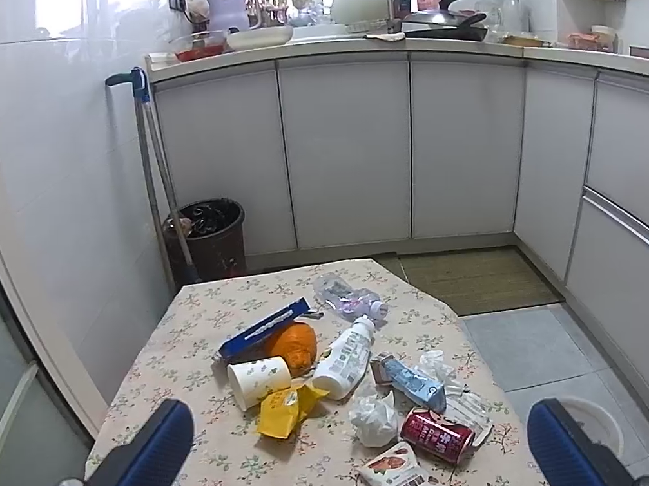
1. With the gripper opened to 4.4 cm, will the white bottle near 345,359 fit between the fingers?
No
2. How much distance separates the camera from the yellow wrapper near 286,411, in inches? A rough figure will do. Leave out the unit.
20
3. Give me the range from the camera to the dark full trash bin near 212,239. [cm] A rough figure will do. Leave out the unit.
103
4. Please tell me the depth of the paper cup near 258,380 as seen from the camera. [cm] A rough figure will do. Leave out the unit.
53
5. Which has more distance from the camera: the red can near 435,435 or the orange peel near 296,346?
orange peel
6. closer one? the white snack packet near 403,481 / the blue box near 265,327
white snack packet
